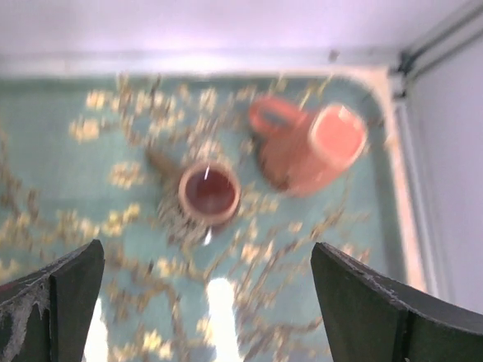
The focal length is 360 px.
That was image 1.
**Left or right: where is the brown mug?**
Right

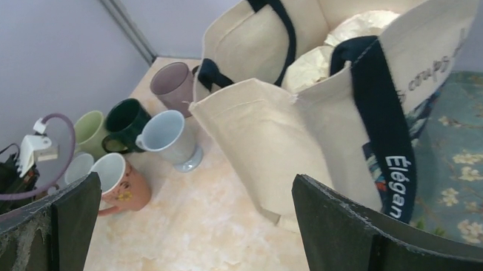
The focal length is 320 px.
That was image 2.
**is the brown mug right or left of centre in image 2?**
Left

